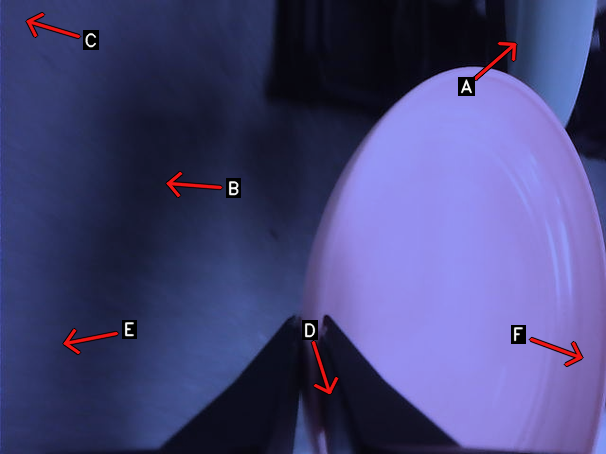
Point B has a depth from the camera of 28.4 cm.
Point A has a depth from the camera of 26.1 cm.
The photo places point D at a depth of 9.9 cm.
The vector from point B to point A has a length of 23.3 cm.
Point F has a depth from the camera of 22.0 cm.
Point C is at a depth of 26.5 cm.
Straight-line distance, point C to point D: 29.5 cm.
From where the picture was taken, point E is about 24.9 cm away.
